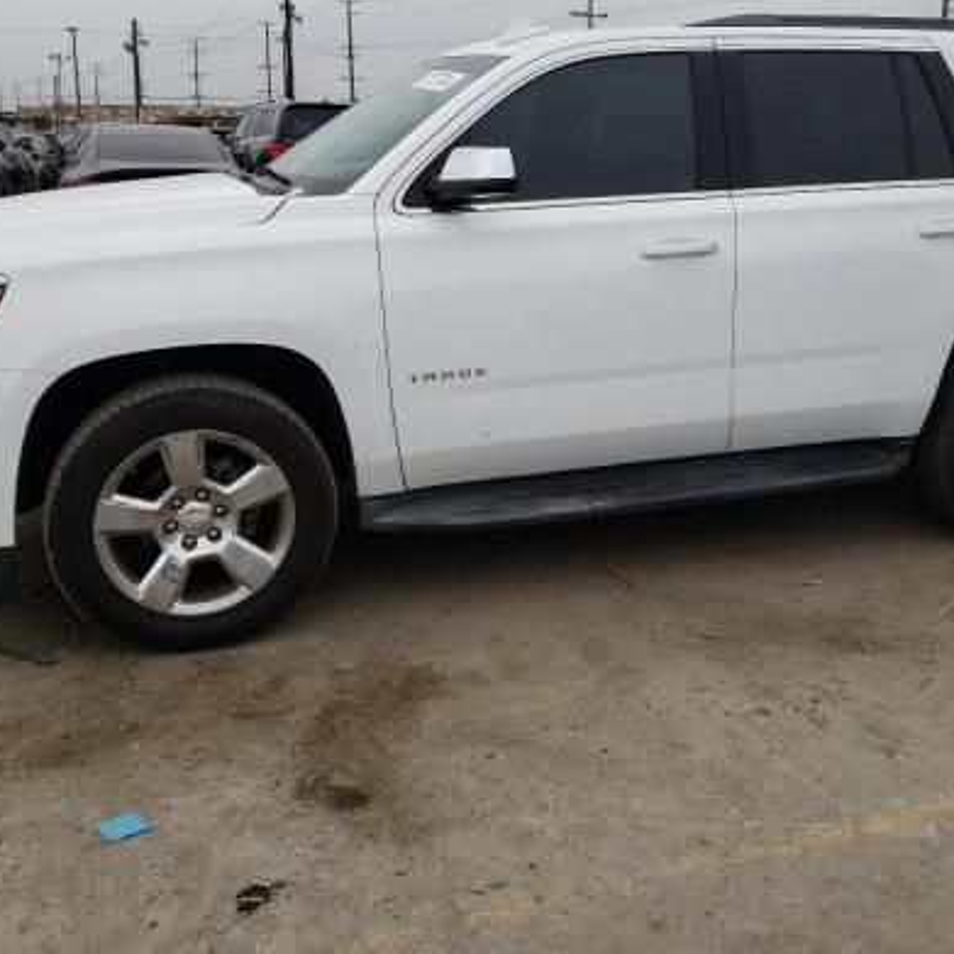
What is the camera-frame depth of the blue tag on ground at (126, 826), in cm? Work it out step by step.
Edges: (96, 835), (149, 820)
Physical span across the view: about 12.5 cm
Apparent span = sqrt((149 - 96)^2 + (835 - 820)^2) = 55 px
Focal length: about 1260 px
Distance from the camera = focal length * physical span / apparent span = 1260 * 12.5 / 55 = 286.4 cm
